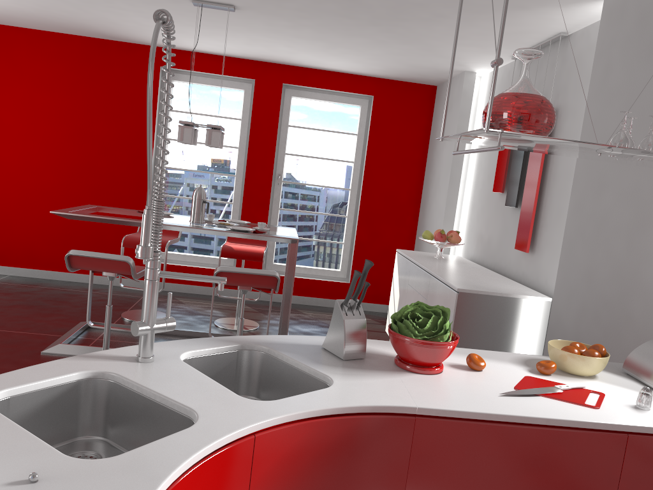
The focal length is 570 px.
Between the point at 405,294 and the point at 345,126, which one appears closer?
the point at 405,294

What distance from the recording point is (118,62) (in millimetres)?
5944

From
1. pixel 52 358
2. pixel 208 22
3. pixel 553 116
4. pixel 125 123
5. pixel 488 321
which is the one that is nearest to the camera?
pixel 553 116

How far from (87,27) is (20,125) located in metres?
1.35

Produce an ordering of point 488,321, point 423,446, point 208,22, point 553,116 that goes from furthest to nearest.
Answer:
point 208,22 > point 488,321 > point 553,116 > point 423,446

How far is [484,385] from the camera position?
1729 mm

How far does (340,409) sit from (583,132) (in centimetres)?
240

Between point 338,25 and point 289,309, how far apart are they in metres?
2.17

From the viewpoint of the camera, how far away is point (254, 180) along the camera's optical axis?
20.4 ft

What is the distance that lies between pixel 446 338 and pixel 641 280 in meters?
1.26

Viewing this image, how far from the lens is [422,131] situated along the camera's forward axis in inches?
248

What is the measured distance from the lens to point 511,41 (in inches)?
163

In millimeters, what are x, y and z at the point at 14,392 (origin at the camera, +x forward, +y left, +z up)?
(1317, 727, -344)

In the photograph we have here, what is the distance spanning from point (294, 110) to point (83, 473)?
561cm

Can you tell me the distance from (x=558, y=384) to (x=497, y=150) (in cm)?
80

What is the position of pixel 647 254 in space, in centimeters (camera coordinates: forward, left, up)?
(247, -140, -4)

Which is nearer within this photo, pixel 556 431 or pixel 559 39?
pixel 556 431

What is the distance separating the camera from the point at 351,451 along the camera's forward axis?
1.47 meters

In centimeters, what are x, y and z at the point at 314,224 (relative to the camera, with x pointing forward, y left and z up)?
(646, 14, 24)

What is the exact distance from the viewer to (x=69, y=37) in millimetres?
5875

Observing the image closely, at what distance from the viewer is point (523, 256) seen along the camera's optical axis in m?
4.13

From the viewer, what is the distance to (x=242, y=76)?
6068 mm

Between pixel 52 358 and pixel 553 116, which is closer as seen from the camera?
pixel 553 116
